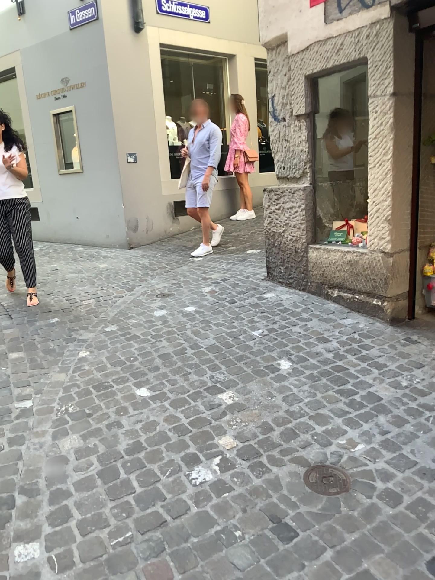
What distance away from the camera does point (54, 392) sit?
268 centimetres

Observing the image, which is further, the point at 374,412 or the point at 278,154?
the point at 278,154

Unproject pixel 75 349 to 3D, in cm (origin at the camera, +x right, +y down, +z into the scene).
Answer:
(-97, 41, 325)

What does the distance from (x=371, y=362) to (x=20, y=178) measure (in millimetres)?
3286

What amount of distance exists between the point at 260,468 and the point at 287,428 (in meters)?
0.31

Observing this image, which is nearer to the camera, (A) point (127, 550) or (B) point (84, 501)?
(A) point (127, 550)

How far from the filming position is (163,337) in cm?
334

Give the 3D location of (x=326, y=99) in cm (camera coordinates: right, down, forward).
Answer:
(84, -146, 374)

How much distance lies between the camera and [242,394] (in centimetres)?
256

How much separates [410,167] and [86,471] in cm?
263

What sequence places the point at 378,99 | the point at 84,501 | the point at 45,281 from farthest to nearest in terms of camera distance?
the point at 45,281
the point at 378,99
the point at 84,501

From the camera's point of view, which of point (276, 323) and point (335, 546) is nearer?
point (335, 546)

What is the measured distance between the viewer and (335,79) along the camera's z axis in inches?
143

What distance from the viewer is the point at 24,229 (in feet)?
14.1

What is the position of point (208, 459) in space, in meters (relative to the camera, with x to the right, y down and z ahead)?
(-0.04, 0.73, 2.06)

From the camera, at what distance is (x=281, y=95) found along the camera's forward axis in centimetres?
375

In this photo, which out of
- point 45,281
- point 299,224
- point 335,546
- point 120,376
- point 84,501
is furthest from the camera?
point 45,281

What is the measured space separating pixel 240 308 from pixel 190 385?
1.19 meters

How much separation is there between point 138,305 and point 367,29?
260cm

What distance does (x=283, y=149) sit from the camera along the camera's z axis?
3.92m

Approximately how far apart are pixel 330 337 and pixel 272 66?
219 cm

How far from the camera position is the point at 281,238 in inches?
160

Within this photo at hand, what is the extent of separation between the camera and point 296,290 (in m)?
4.05
